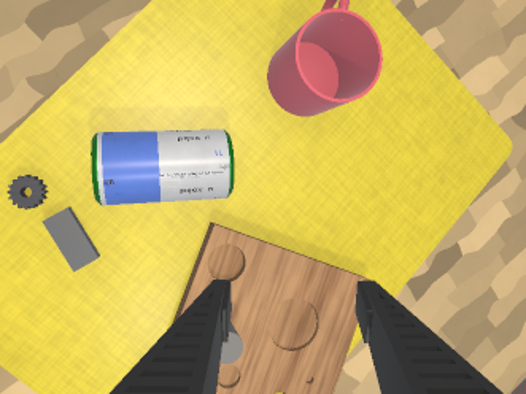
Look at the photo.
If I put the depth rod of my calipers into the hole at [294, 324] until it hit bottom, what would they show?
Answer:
0.6 centimetres
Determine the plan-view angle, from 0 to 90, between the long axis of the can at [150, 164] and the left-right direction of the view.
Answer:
3°
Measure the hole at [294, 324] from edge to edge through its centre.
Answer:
5.3 centimetres
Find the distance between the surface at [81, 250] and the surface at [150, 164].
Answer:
11.0 centimetres
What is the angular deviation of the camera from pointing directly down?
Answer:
14°
